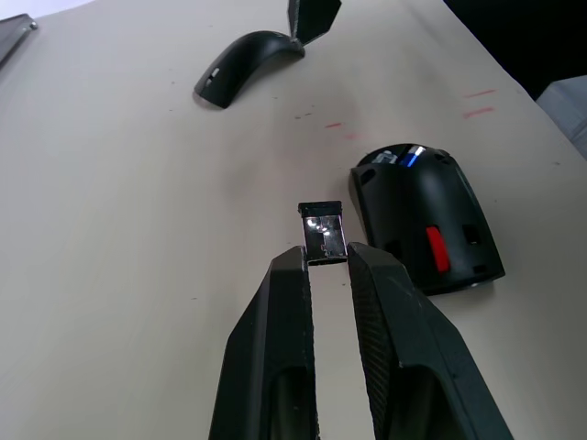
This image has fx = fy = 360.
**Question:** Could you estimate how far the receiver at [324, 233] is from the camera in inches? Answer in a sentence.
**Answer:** Its depth is about 4.3 inches.

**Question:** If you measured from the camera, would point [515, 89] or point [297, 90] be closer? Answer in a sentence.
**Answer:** The closer one is point [515, 89].

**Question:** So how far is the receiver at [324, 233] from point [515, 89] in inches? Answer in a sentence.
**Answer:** I'd say 8.9 inches.

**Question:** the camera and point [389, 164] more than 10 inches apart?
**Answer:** no

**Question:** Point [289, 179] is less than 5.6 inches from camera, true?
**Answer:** no

